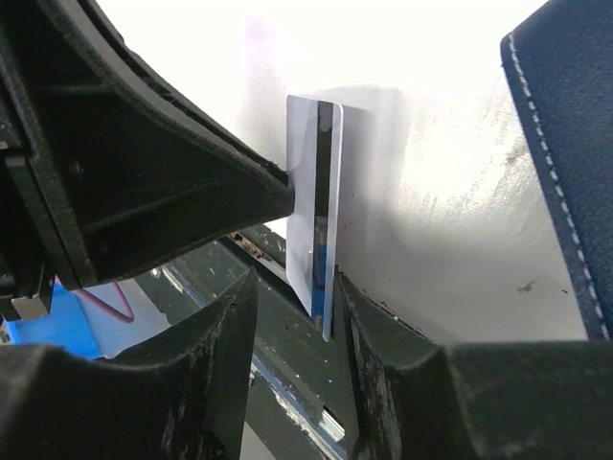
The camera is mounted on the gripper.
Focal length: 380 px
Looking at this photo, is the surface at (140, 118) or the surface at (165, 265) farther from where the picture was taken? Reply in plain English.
The more distant is the surface at (165, 265).
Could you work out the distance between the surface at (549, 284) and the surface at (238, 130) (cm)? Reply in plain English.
Roughly 15 cm in a straight line.
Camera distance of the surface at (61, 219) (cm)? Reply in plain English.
That's 10 cm.
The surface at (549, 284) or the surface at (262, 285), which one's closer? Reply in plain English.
The surface at (549, 284) is in front.
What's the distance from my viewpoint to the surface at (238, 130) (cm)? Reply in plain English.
About 19 cm.
